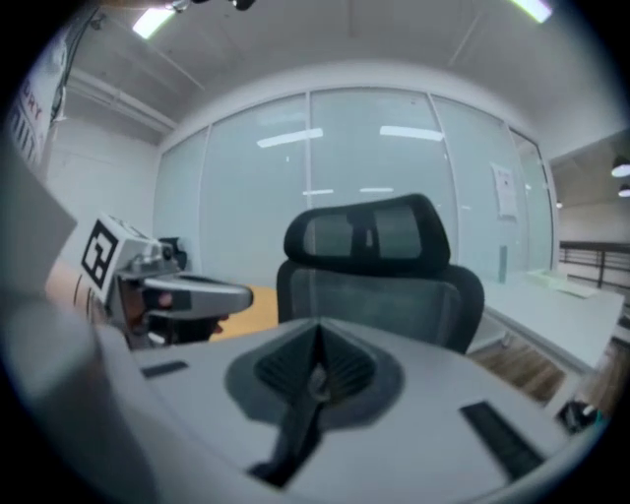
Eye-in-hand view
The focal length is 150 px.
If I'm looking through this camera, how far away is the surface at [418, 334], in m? It's roughly 0.250 m from the lens.
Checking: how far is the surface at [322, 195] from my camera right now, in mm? I'd say 966 mm.
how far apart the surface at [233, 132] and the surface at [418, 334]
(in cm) Roughly 177.2 cm.
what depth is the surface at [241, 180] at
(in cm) The surface at [241, 180] sits about 104.7 cm away.
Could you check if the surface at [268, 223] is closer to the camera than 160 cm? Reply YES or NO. YES.
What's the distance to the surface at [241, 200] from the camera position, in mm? Approximately 1055 mm.
